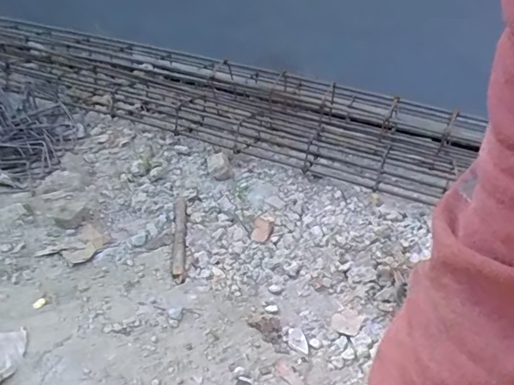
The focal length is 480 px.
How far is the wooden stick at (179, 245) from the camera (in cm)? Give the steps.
Opposite edges: (179, 197), (177, 283)
Real size ~ 18.2 cm
Apparent size = sqrt((179 - 177)**2 + (283 - 197)**2) = 86 px
Depth = focal length * real size / apparent size = 480 * 18.2 / 86 = 101.6 cm
